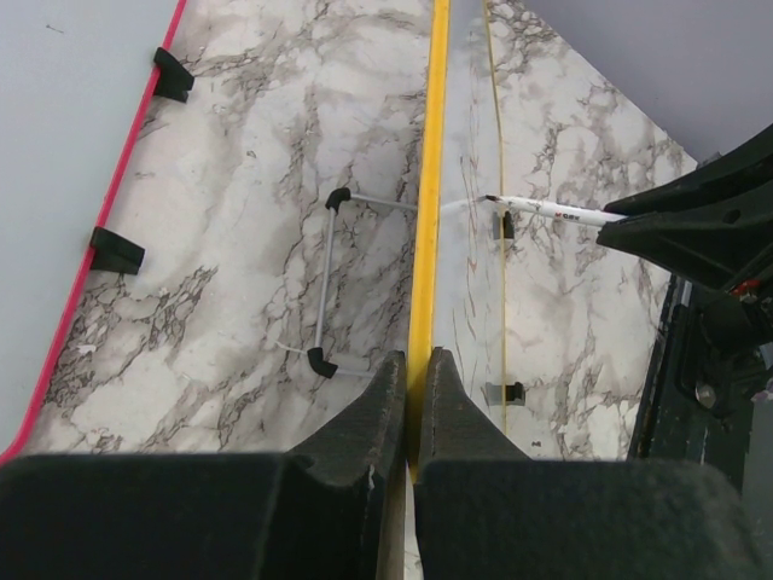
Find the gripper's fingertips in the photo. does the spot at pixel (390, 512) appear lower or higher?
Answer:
lower
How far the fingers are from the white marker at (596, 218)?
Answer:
~8 inches
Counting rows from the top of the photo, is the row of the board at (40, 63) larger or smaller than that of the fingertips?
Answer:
smaller
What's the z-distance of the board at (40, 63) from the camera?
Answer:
~11 inches
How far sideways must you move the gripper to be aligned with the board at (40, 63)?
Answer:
left: 8 inches
